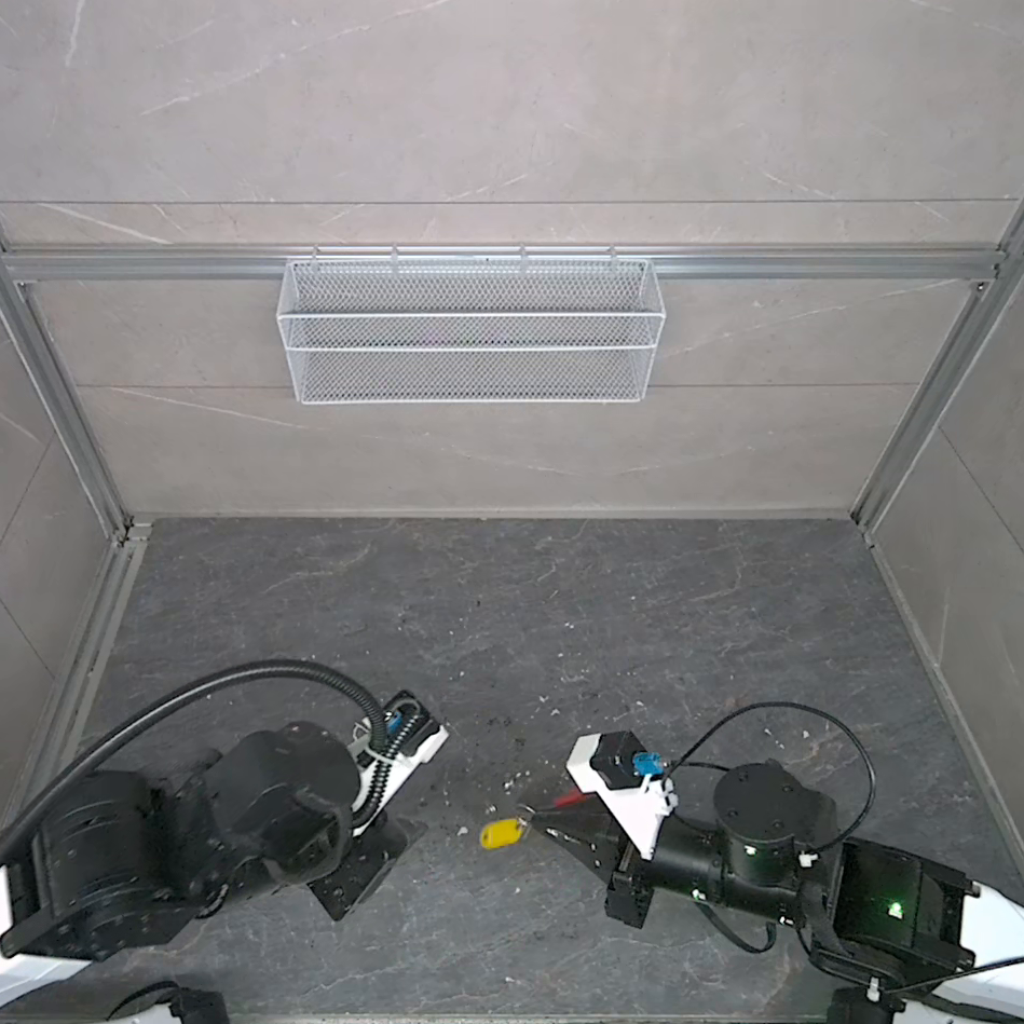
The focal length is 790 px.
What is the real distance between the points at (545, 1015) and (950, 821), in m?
0.528
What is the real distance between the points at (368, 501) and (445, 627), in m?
0.274
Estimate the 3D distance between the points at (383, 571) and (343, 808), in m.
0.764
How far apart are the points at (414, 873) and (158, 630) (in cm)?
49.9
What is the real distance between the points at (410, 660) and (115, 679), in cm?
39.1
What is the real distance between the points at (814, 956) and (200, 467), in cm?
102.2
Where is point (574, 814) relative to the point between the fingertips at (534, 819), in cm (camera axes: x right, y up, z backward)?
2.8, 1.4, 3.3
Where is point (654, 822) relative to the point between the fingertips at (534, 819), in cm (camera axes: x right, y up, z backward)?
8.2, 1.7, 6.5
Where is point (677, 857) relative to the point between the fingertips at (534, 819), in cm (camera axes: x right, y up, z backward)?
9.4, -0.2, 8.3
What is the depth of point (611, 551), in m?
1.191
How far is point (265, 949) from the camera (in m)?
0.830
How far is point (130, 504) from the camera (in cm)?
124.7
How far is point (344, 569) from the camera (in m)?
1.166
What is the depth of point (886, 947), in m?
0.484
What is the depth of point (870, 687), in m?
1.041
